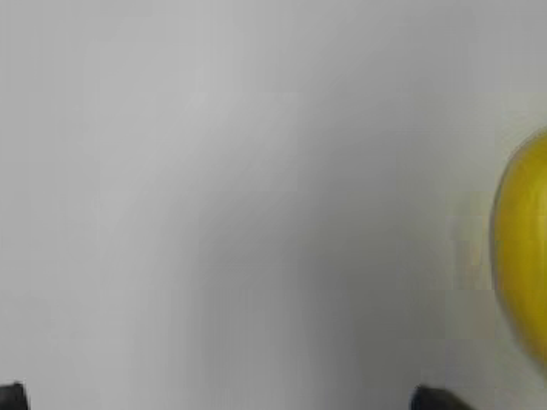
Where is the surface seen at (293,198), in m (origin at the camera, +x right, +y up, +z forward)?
(0.008, 0.003, 0.301)

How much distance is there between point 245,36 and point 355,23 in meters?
0.041

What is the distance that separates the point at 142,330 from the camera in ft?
1.017

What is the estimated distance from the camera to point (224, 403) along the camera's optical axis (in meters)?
0.312

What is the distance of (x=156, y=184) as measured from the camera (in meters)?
0.303

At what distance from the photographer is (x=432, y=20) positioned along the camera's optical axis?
292 millimetres

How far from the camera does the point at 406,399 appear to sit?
308 millimetres

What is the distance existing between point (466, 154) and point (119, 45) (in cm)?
14.0

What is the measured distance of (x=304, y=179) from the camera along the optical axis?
30.0 centimetres

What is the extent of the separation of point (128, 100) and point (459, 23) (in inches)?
5.05

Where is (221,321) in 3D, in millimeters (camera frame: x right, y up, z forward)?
(-21, -48, 308)

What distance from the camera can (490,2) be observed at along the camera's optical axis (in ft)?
0.951

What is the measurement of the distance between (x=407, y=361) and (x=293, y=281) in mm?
55

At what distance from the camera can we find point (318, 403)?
310 millimetres

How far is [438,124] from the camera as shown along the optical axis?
29.5 cm

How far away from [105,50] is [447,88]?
132 mm

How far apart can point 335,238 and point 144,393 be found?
0.341ft

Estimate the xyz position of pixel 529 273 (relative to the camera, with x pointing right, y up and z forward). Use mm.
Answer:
(89, -24, 274)
